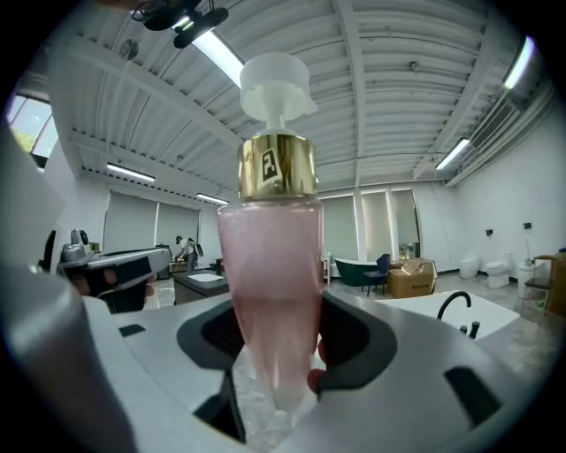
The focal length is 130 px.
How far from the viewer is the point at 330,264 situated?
11.922 feet

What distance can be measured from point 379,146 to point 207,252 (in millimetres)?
6608

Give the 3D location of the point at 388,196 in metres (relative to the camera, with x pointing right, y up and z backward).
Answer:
(3.140, 0.909, -3.448)

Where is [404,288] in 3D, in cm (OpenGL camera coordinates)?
(219.6, -115.5, -185.1)

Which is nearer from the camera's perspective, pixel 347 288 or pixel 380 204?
pixel 347 288

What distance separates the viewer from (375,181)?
337.8 centimetres

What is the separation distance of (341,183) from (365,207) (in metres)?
1.059

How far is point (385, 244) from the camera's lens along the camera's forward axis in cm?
344.6

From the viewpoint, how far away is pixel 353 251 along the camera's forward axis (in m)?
3.846

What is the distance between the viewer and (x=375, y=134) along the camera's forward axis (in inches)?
72.20

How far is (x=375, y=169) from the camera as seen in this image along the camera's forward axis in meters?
3.007

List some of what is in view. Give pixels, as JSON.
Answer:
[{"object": "pink pump bottle", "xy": [271, 266]}]

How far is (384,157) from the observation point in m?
2.476

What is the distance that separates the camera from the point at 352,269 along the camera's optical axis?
119.52 inches

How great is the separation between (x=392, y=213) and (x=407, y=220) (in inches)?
21.83

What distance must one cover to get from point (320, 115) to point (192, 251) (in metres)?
5.182

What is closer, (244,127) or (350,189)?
(244,127)

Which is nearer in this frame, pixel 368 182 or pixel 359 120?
pixel 359 120
